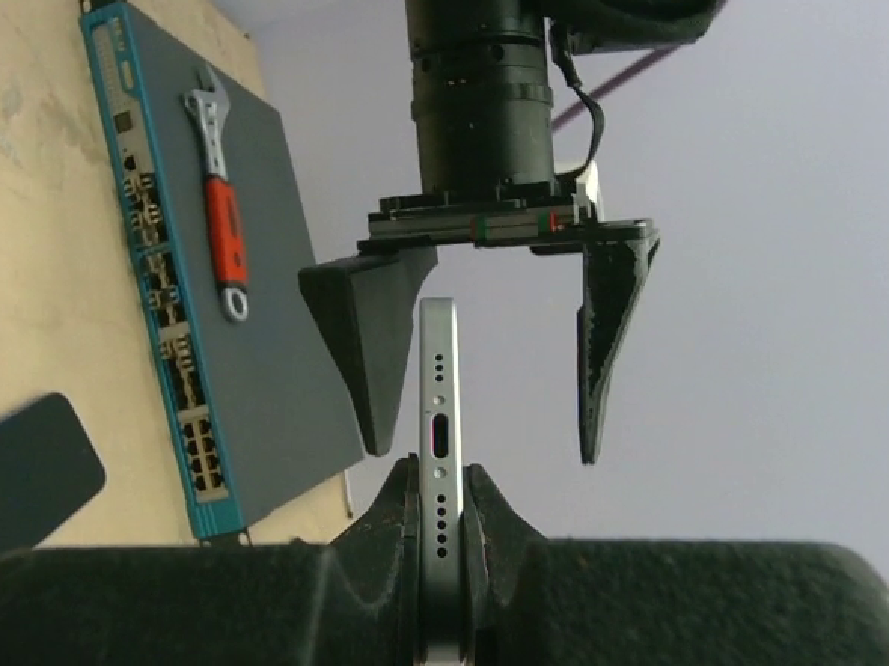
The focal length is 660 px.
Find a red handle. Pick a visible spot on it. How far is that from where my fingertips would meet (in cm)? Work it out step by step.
Where the fingertips would meet: pixel (445, 429), depth ~ 14.8 cm
Red handle: pixel (222, 199), depth ~ 58.1 cm
Ahead = object depth - fingertip depth = 58.1 - 14.8 = 43.3 cm
Right of the fingertips ~ -20.4 cm
Down from the fingertips ~ -12.7 cm
Distance = sqrt(ahead**2 + right**2 + down**2) = sqrt(43.3**2 + (-20.4)**2 + (-12.7)**2) = 49.5 cm
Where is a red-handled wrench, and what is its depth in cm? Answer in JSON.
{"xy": [204, 100], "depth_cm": 59.7}
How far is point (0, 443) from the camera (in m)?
0.360
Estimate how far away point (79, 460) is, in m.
0.408
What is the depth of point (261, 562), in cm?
3.3
